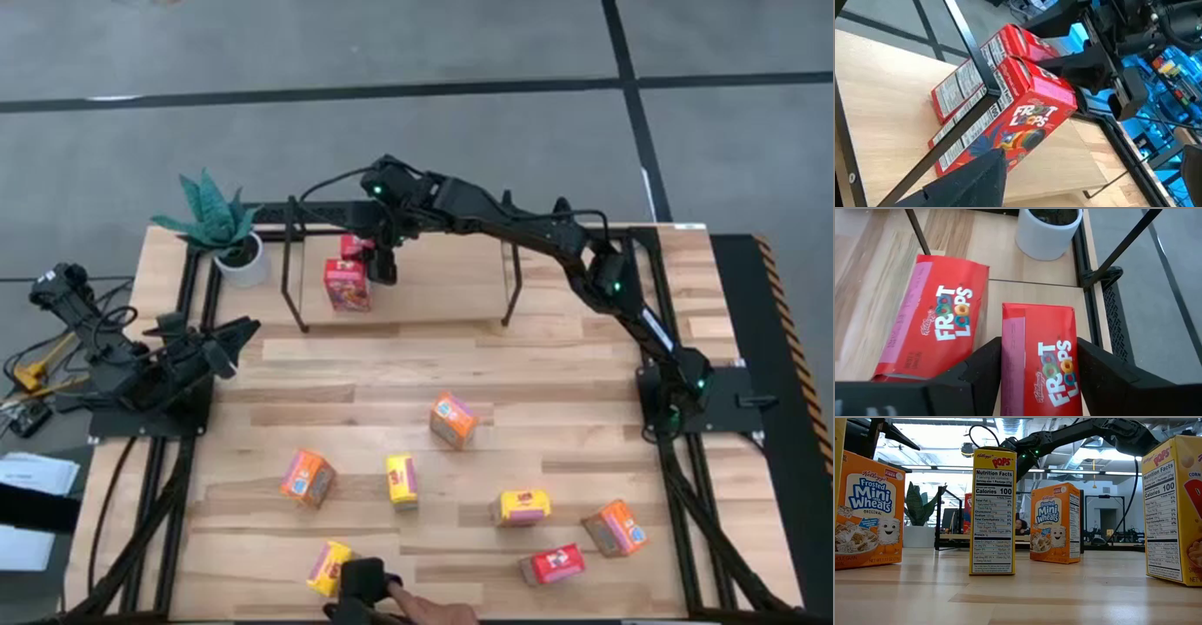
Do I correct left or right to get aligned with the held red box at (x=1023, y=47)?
Left.

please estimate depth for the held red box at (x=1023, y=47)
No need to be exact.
Roughly 291 mm.

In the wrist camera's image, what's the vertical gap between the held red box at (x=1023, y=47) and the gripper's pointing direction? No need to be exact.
2 mm up.

